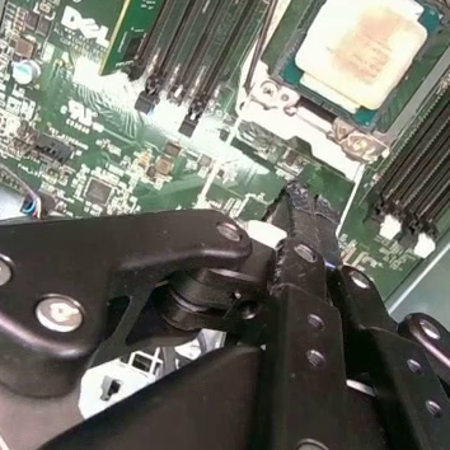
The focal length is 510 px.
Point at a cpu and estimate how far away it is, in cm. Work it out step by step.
Pixel: (375, 32)
Edges: (317, 15), (406, 71)
Span in the image = sqrt((406 - 317)^2 + (71 - 15)^2) = 105 px
True span: about 4.3 cm
Distance = focal length * true span / span in the image = 510 * 4.3 / 105 = 20.9 cm
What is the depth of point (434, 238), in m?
0.242
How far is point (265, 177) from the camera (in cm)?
24.4
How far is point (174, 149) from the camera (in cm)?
23.8
